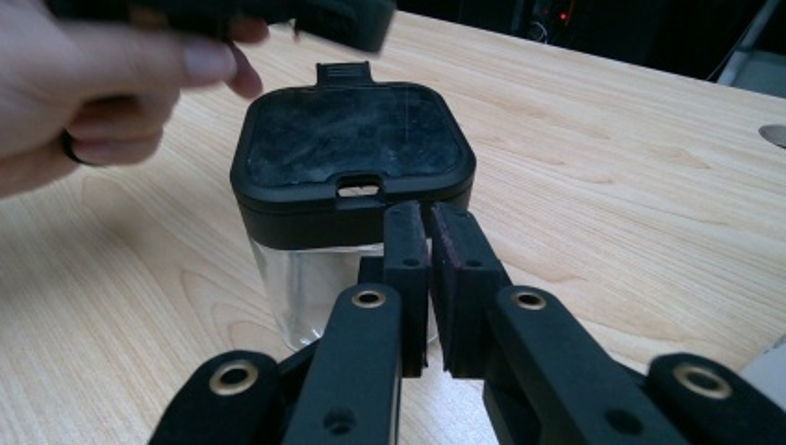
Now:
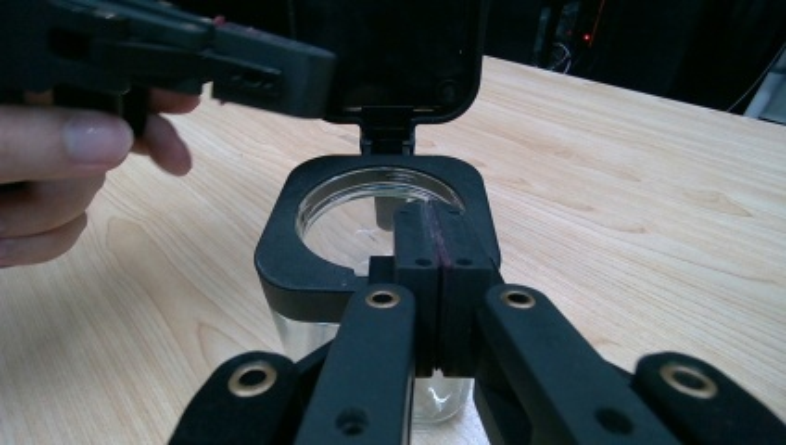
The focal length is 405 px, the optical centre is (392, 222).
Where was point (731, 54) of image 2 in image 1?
[700, 34]
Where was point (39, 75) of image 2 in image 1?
moved
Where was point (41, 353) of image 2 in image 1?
[21, 300]
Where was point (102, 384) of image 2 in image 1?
[87, 326]
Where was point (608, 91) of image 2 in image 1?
[581, 58]
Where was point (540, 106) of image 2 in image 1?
[515, 72]
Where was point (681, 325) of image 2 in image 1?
[642, 262]
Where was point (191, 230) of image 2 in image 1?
[170, 187]
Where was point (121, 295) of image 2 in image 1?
[101, 247]
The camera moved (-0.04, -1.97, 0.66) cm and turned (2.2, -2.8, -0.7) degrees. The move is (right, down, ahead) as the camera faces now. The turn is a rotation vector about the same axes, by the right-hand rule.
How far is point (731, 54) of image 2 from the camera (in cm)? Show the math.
Same point in image 1: (700, 34)
Lens distortion: small
Without the rotation = (700, 34) rotated by (-2.2, 2.8, 0.7) degrees = (729, 50)
Disparity in y = 50 − 54 = -4 px, too small to triangulate
Estimated depth ≈ 132.3 cm
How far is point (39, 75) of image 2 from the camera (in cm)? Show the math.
Same point in image 1: it moved, so can't triangulate
Estimated depth ≈ 10.2 cm
